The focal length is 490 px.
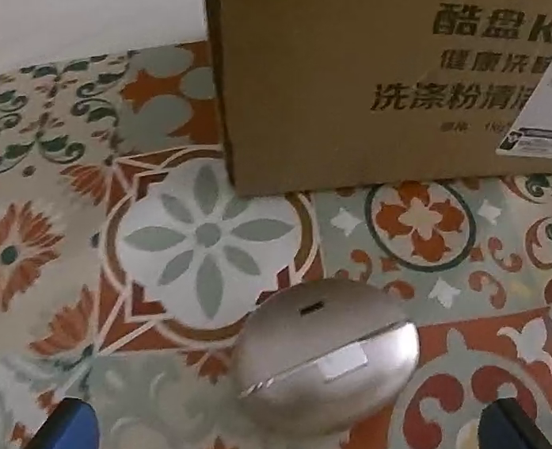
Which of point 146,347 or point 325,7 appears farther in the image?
point 146,347

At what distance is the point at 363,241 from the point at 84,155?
0.143 m

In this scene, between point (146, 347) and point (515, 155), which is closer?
point (146, 347)

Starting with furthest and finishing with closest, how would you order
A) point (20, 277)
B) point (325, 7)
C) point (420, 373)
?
point (20, 277), point (420, 373), point (325, 7)

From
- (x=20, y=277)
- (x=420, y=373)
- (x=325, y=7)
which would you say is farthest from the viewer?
(x=20, y=277)

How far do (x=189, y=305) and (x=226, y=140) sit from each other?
6.5 centimetres

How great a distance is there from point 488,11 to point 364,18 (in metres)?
0.042

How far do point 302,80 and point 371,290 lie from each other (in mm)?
75

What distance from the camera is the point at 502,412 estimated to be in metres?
0.097

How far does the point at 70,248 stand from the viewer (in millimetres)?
199

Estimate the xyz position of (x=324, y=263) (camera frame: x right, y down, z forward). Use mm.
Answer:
(20, 16, 196)

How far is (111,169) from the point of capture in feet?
0.740

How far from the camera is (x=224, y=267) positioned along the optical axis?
0.639 ft

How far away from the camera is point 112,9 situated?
31.7 centimetres

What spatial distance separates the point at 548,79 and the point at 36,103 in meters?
0.264

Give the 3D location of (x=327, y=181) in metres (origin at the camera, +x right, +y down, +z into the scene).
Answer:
(0.022, -0.019, 0.207)

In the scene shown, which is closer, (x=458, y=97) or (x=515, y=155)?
(x=458, y=97)

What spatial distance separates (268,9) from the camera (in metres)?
0.133

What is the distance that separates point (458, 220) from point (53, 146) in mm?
205

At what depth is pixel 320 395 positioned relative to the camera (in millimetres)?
139

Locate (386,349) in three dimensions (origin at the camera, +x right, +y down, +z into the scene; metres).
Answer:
(0.035, 0.039, 0.147)

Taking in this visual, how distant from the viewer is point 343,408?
140 mm

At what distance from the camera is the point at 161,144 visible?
0.767 feet
